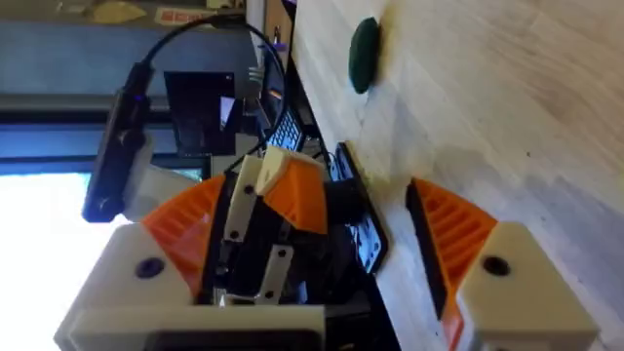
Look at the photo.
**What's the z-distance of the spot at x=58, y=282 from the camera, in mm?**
2162 mm

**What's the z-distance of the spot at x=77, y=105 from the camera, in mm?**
2421 mm

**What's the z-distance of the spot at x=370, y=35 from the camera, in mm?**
429 mm

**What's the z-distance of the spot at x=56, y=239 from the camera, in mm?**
2236 mm

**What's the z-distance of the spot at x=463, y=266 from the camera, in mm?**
148 mm

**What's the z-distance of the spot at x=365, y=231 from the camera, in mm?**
473 mm

